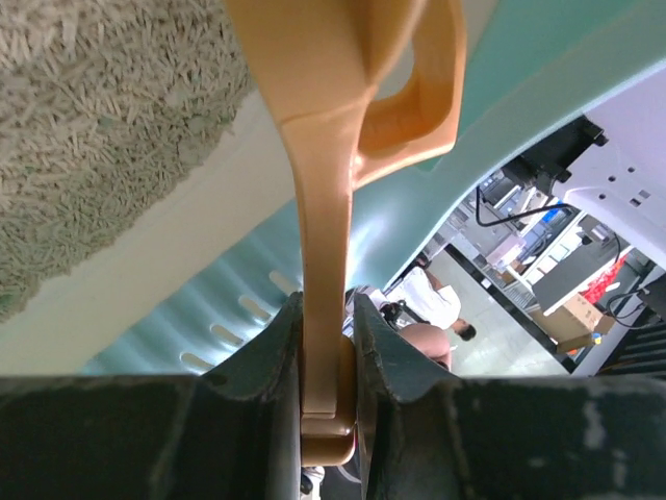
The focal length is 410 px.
pixel 379,347 z-depth (m) = 0.092
pixel 379,324 z-depth (m) = 0.108
pixel 25,165 z-depth (m) = 0.131
pixel 184,330 z-depth (m) = 0.123
